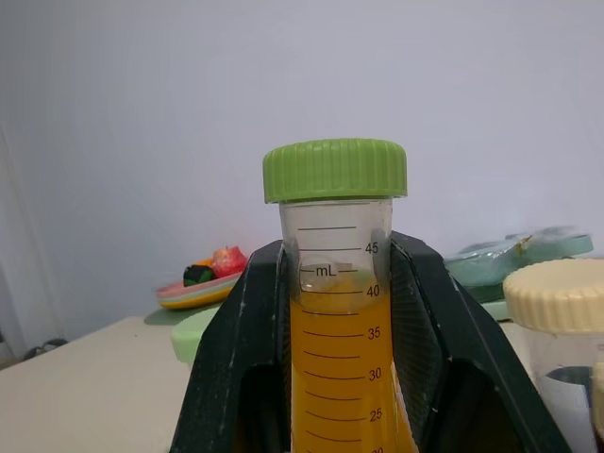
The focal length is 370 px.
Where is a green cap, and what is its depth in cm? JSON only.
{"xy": [334, 167], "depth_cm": 7.3}
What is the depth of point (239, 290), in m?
0.075
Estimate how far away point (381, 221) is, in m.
0.082
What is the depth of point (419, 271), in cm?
7.6
